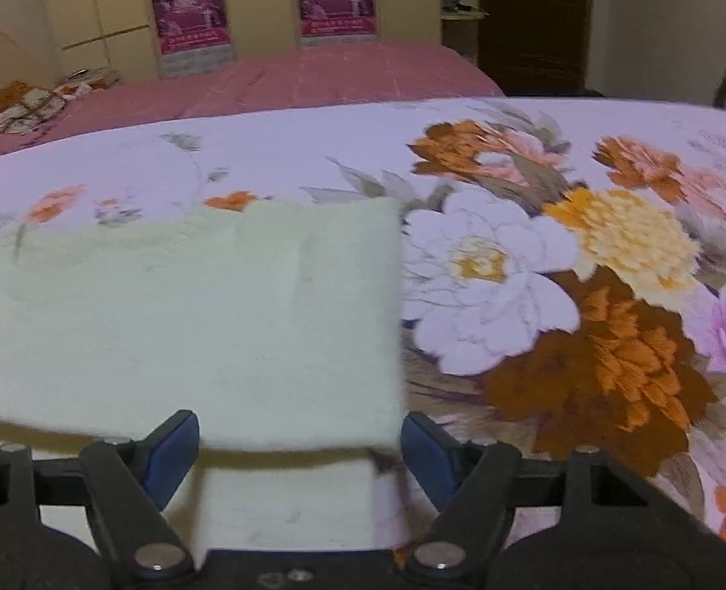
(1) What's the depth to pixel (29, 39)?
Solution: 172.0 centimetres.
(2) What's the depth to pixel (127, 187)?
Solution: 35.5 centimetres.
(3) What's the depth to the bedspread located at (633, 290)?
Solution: 24.3 centimetres.
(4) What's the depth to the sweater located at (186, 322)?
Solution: 21.1 centimetres.
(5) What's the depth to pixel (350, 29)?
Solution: 224.7 centimetres.
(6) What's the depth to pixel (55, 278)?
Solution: 25.5 centimetres.
